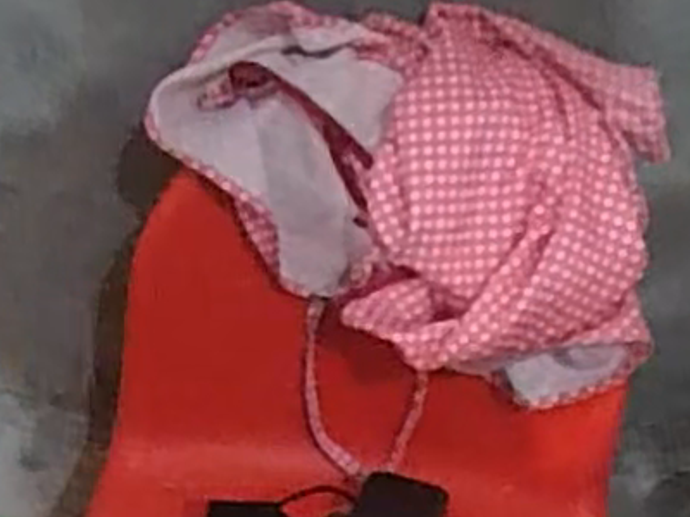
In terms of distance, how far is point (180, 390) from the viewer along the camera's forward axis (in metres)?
0.815

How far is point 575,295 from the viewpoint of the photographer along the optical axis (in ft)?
2.254

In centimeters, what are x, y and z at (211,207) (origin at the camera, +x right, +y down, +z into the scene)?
(-8.1, -3.1, 71.4)

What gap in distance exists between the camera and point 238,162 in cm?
69.6

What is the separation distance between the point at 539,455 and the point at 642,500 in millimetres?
326

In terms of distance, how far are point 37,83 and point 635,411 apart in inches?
21.27

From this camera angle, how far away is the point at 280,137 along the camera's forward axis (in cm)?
72.2

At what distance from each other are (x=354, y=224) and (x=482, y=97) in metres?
0.106

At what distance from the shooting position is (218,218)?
71.9cm

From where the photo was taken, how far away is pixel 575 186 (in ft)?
2.289

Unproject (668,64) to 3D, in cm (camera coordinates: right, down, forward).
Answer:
(21.7, -13.1, 82.0)

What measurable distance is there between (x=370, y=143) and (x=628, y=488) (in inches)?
19.56

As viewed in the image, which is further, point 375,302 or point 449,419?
point 449,419

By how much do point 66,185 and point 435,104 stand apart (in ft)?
0.974

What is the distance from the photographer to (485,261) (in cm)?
69.3

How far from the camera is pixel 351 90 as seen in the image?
0.710 m

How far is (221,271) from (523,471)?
0.773 ft

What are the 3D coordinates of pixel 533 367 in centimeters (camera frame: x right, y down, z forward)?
(11.6, 6.8, 74.5)

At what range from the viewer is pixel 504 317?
68.5 centimetres

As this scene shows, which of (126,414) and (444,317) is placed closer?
(444,317)

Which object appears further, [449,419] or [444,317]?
[449,419]
